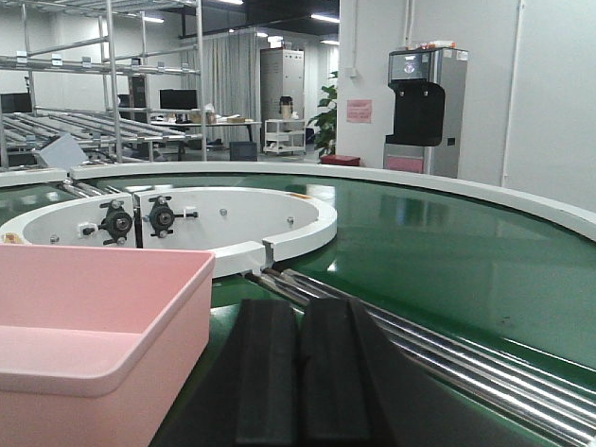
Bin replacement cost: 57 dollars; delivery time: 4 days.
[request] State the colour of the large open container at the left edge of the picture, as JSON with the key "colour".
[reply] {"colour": "pink"}
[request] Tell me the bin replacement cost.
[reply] The bin replacement cost is 57 dollars.
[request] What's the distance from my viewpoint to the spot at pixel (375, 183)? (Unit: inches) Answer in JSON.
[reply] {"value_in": 59.2}
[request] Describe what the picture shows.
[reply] A wrist or gripper camera looks across a green surface with a curved white rim, holding an open bin and long metal rods, in a room with metal racks and a tall cabinet behind.
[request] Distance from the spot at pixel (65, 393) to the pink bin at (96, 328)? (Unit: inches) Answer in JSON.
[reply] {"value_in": 10.0}
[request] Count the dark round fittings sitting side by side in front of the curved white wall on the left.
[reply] There are two dark round fittings.
